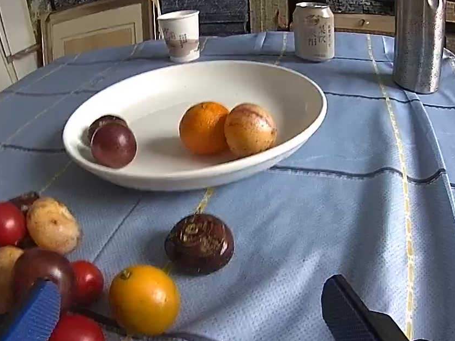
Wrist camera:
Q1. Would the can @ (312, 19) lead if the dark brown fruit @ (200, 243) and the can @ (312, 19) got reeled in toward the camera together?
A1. No

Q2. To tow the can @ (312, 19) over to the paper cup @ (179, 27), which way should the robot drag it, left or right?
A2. Left

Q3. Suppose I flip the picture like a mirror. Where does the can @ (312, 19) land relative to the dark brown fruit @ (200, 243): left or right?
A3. Left

